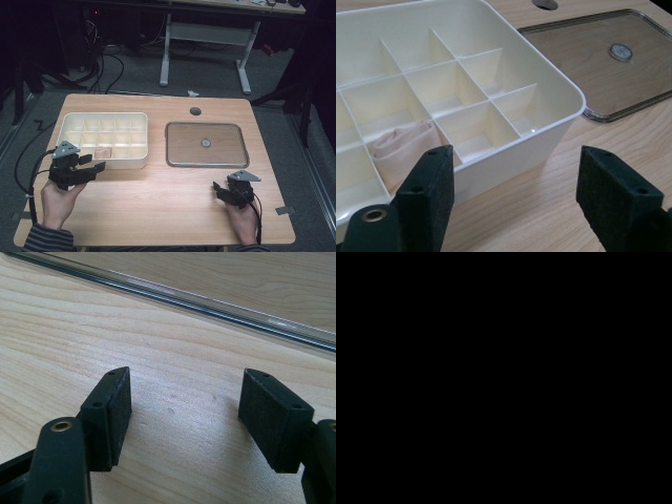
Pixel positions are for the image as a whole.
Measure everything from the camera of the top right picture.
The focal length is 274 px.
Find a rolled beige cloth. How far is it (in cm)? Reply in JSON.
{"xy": [403, 151], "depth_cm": 19.8}
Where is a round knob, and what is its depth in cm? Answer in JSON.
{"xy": [621, 52], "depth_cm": 42.1}
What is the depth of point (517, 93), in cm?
27.0
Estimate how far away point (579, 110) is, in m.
0.23
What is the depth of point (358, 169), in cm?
22.3
